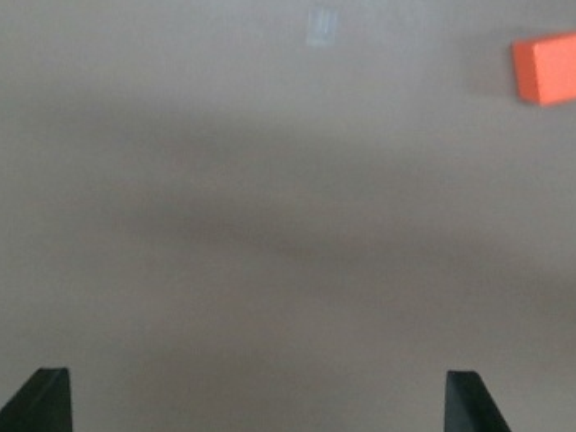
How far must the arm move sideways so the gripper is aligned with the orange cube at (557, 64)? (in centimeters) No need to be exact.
Right 21 cm.
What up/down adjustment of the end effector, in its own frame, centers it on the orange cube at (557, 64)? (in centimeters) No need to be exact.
Up 10 cm.
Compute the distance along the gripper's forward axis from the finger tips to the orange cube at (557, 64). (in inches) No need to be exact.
About 14 in.
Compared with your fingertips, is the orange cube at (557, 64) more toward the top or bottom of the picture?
Top.
